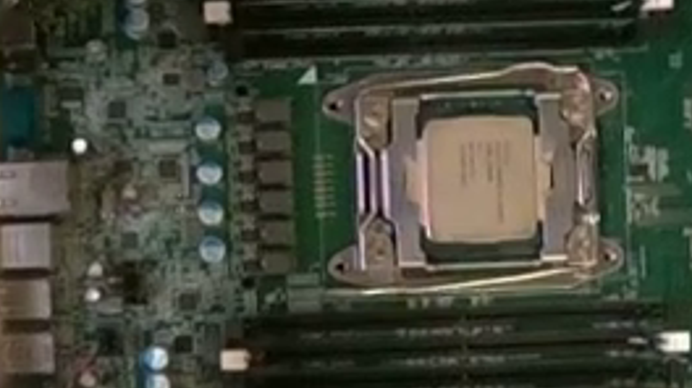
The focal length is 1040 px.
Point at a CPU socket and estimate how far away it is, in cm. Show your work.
Position in the image: (478, 158)
Edge pixels: (358, 179), (597, 175)
Size in the image = √((597 - 358)² + (179 - 175)²) = 239 px
True size ≈ 8.2 cm
Depth = focal length × true size / size in the image = 1040 × 8.2 / 239 = 35.7 cm
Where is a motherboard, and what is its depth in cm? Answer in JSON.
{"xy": [439, 252], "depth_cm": 35.6}
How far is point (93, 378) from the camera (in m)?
0.353
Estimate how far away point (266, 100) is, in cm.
35.3
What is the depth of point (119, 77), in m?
0.358
